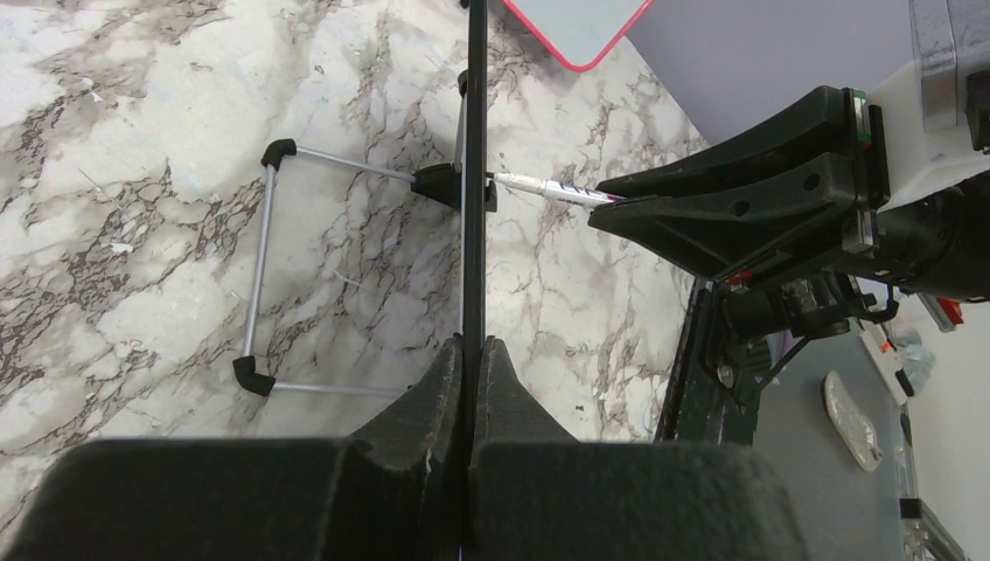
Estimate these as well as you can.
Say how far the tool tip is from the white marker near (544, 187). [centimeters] 15.1
